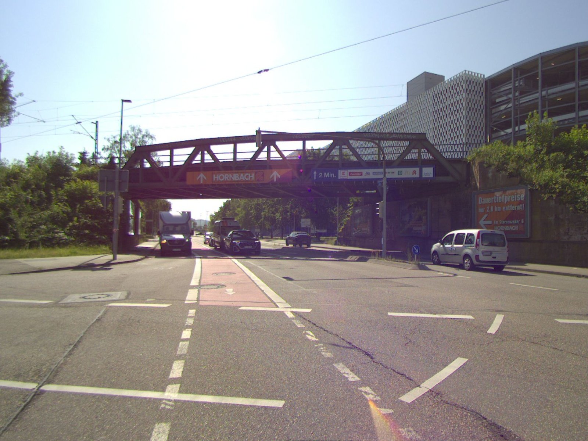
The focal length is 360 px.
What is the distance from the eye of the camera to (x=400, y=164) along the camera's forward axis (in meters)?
25.5

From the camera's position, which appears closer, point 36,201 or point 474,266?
point 474,266

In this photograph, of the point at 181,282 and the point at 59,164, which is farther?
the point at 59,164

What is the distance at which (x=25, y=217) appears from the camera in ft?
80.2

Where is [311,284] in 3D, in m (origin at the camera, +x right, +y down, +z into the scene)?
(0.51, 1.74, 10.11)

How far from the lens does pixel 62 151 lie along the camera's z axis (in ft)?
102

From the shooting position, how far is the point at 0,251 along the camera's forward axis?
1936 cm

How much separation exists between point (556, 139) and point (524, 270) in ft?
38.2

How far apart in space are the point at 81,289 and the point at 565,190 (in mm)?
21045

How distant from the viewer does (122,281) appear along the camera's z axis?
444 inches

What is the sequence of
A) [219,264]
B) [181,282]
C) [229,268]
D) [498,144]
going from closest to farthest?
[181,282], [229,268], [219,264], [498,144]

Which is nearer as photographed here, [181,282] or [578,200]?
[181,282]

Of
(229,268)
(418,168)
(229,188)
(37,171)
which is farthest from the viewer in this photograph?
(229,188)

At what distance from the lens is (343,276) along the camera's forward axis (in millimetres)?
12086

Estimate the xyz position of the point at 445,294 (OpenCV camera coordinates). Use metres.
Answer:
(3.68, 1.73, 8.53)

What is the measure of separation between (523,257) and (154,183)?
91.6 feet

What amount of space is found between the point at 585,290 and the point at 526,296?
2.38 metres

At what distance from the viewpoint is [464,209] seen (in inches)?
924

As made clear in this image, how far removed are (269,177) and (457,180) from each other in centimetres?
1388

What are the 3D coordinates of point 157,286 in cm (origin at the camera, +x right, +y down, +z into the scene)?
(-374, 175, 1028)

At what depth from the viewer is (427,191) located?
29.2m

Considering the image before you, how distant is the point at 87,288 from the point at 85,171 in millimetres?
24651

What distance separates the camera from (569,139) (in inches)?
837
